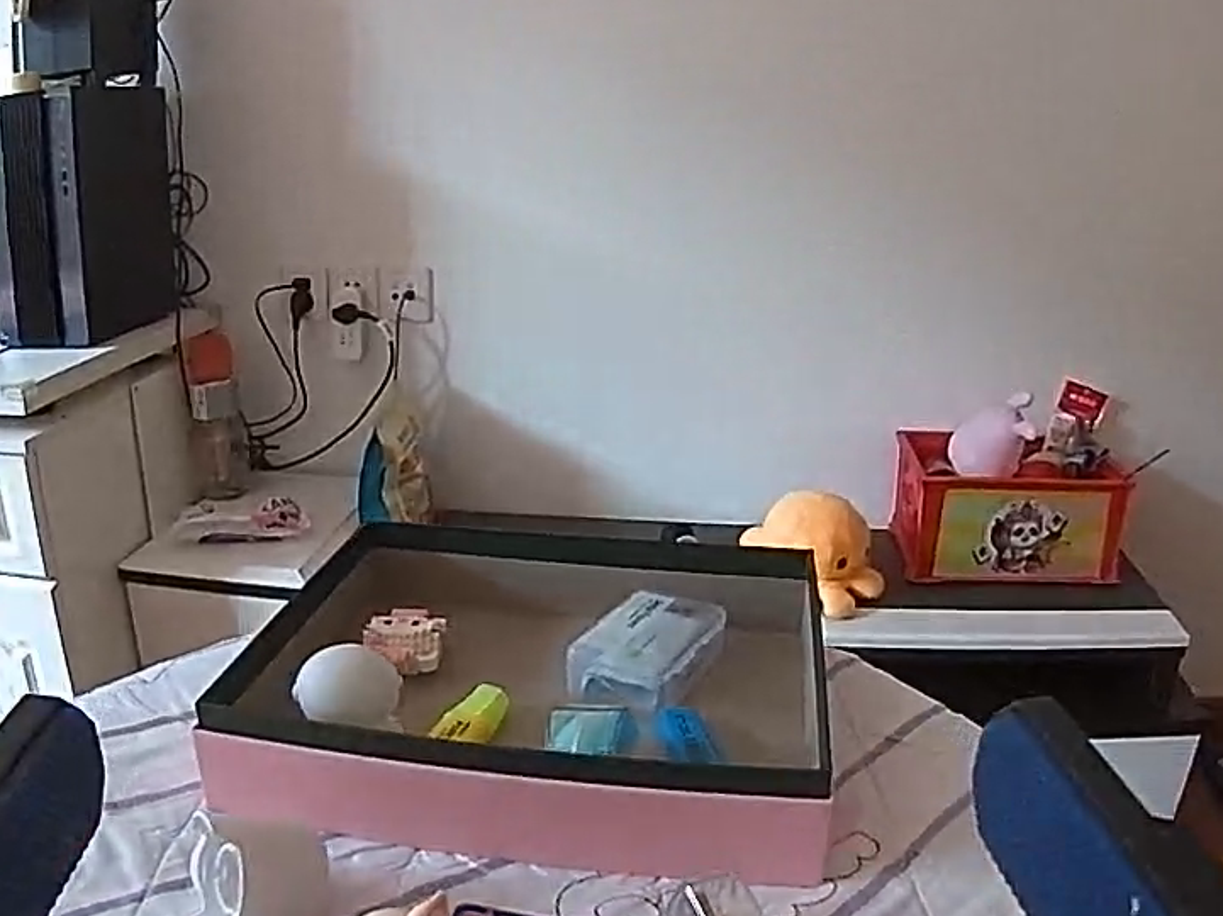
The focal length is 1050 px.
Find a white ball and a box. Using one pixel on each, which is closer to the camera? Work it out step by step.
White ball: at (346, 686), depth ≈ 45.6 cm
Box: at (959, 525), depth ≈ 136.0 cm
Comparison: 45.6 < 136.0
Closer: white ball
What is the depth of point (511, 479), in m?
1.680
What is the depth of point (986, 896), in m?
0.374
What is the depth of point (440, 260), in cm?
161.2
